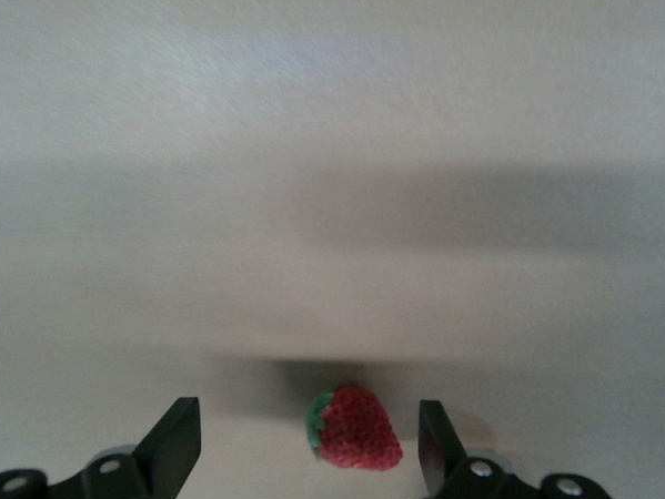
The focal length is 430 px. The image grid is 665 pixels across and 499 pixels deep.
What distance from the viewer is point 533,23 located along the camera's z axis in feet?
0.46

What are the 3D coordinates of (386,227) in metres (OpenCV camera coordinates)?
(0.021, -0.008, 0.165)

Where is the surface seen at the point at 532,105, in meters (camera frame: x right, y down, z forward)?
(0.069, -0.050, 0.148)

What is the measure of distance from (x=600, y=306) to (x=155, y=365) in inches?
7.40

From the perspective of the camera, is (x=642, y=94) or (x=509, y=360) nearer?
(x=642, y=94)

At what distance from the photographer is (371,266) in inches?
6.67

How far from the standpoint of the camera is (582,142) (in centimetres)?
14.9

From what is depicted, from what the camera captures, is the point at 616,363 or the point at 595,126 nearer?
the point at 595,126

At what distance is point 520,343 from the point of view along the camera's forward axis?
0.560ft

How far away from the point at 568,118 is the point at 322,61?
8.8 centimetres

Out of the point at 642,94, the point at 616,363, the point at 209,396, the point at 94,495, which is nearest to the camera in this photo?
the point at 94,495

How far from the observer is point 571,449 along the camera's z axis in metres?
0.18

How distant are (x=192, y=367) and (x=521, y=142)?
0.16 meters

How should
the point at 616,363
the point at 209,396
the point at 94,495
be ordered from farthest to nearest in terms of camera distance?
1. the point at 209,396
2. the point at 616,363
3. the point at 94,495

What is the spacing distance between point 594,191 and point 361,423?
121 mm

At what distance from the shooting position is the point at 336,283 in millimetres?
173

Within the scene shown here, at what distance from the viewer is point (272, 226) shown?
17.0 cm

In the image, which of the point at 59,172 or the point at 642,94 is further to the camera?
the point at 59,172

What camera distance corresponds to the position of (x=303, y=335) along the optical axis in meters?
0.18

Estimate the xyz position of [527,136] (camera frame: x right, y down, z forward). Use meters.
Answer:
(0.069, -0.040, 0.151)

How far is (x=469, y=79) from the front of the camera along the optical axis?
0.485ft

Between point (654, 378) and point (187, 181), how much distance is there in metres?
0.20

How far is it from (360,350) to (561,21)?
14.0 cm
